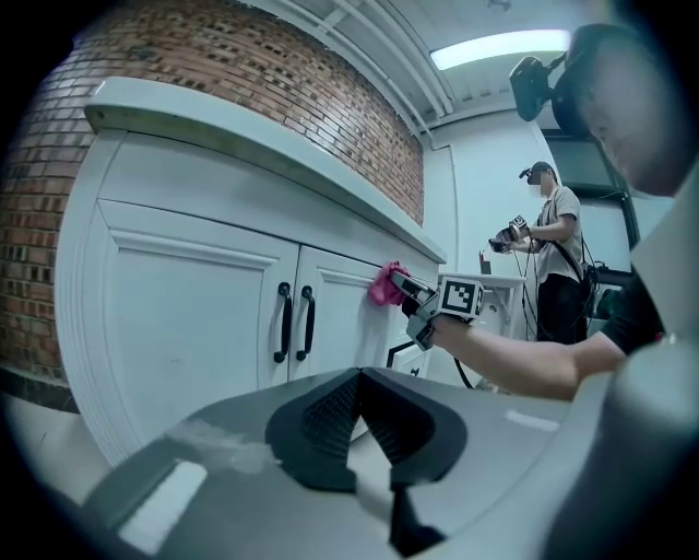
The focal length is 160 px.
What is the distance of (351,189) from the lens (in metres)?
0.256

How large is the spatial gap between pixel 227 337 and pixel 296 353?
11.1cm

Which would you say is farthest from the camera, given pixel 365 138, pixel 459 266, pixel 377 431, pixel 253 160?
pixel 459 266

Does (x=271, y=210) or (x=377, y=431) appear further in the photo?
(x=271, y=210)

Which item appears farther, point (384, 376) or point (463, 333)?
point (463, 333)

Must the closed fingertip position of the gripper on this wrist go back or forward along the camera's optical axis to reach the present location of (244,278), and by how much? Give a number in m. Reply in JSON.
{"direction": "forward", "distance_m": 0.086}

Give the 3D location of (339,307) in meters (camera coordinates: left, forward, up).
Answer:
(0.028, 0.315, -0.051)

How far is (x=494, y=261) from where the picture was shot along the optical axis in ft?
4.189

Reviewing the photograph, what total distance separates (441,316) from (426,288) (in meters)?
0.061

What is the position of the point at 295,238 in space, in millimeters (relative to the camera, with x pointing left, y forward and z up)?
(89, 241, 66)

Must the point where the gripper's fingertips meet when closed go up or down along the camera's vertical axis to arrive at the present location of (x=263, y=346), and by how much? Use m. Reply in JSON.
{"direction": "down", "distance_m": 0.042}

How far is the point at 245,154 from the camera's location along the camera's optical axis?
16.0 centimetres

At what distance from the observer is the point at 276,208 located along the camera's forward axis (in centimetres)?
21.5

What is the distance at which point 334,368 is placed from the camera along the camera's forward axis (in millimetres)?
316

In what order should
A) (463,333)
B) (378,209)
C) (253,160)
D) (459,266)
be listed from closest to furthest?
(253,160)
(463,333)
(378,209)
(459,266)

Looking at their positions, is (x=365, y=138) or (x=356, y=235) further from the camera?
(x=365, y=138)

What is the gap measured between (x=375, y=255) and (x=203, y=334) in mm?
346

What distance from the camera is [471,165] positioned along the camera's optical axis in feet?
4.573

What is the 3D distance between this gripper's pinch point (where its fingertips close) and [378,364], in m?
0.363

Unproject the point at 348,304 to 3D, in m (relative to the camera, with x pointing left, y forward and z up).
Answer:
(0.009, 0.331, -0.046)

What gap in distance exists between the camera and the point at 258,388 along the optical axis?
209 millimetres

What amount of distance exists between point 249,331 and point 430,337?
316mm

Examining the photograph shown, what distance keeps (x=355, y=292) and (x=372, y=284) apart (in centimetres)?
5.1

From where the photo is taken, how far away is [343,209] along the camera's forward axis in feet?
0.984

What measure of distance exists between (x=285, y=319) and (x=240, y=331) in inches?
2.56

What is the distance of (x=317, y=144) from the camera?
28.74 inches

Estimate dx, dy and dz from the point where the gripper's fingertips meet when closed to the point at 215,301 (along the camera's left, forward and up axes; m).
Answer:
(0.182, 0.062, 0.029)
